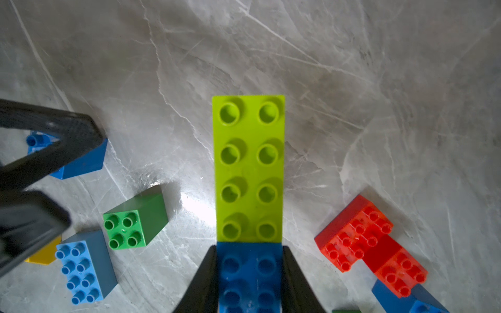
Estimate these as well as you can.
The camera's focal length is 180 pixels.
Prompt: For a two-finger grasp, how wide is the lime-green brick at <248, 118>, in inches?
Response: 1.2 in

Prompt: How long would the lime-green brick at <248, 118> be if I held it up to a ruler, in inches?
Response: 2.4 in

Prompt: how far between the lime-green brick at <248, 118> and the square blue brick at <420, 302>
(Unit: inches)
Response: 8.3 in

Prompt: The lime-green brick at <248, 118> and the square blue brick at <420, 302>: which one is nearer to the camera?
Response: The lime-green brick

